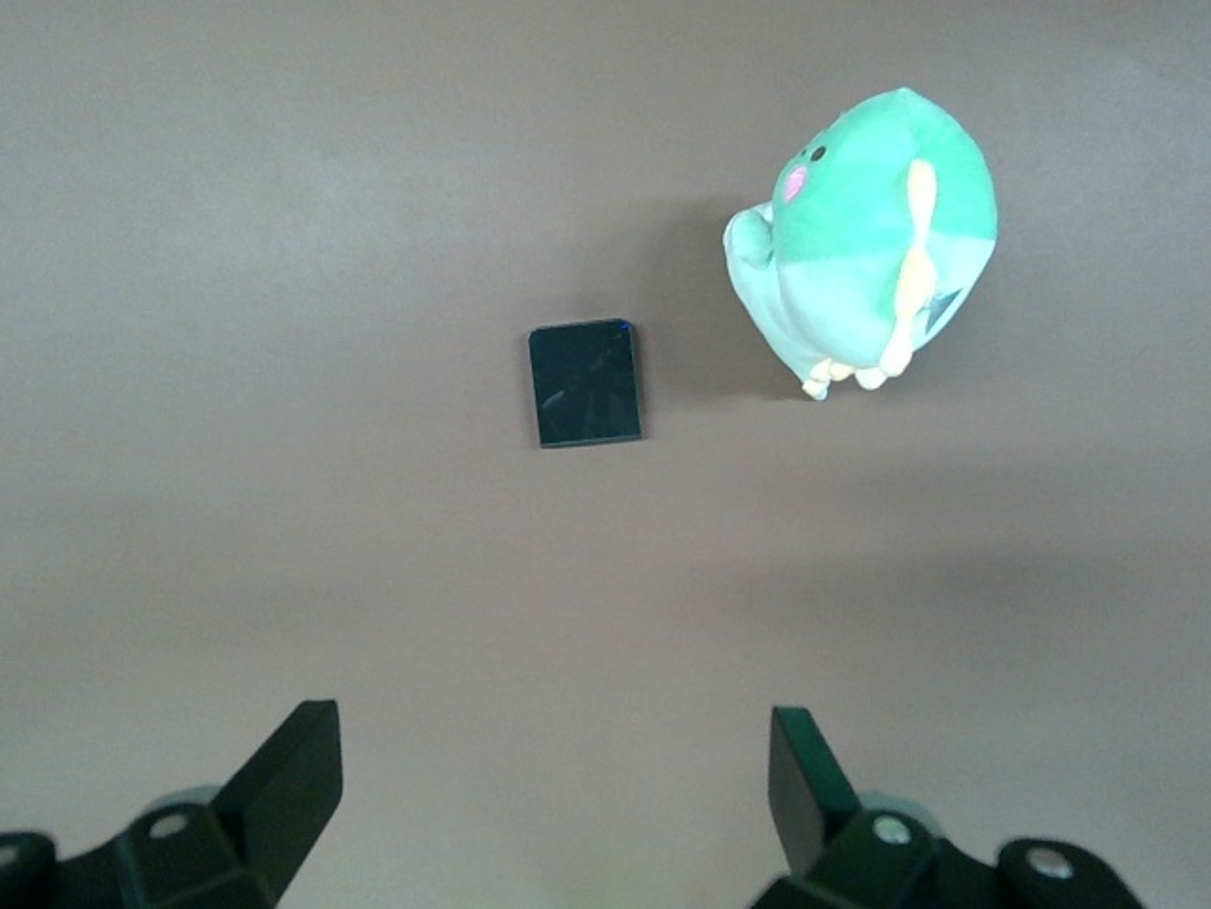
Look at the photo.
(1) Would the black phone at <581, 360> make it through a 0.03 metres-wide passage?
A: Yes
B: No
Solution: B
